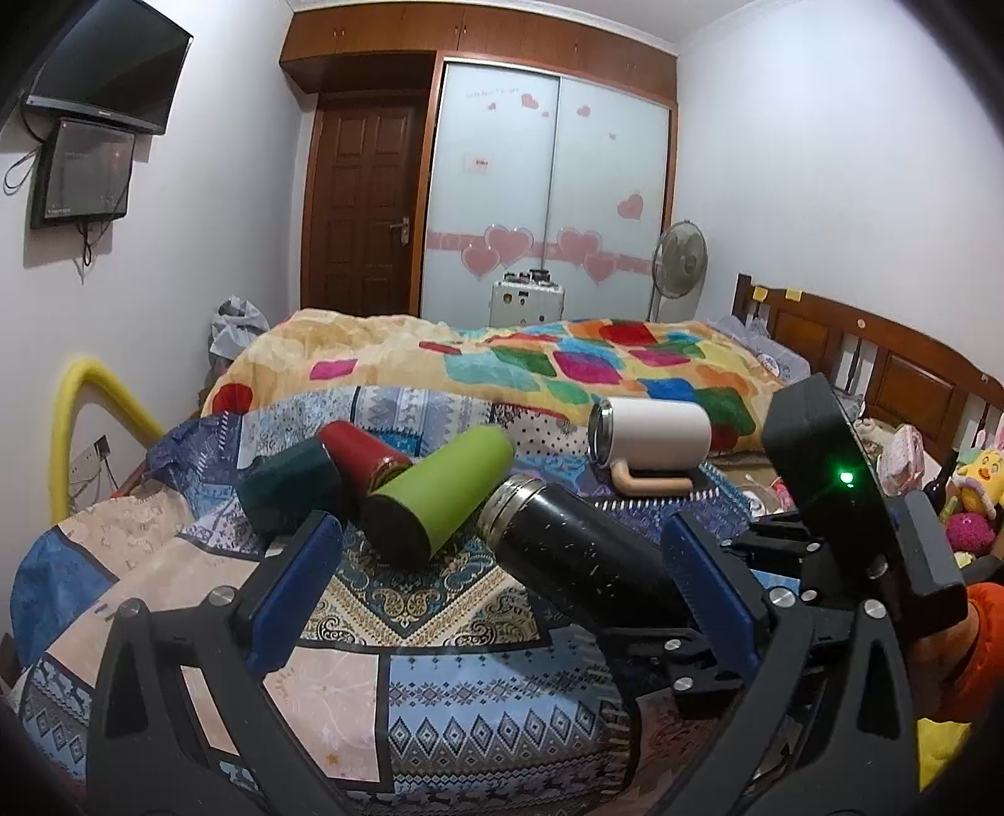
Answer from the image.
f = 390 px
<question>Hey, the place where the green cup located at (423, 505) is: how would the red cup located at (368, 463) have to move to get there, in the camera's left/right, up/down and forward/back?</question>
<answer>6.0 cm to the right / 2.0 cm down / 5.3 cm back</answer>
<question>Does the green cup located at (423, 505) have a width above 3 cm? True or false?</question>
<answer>true</answer>
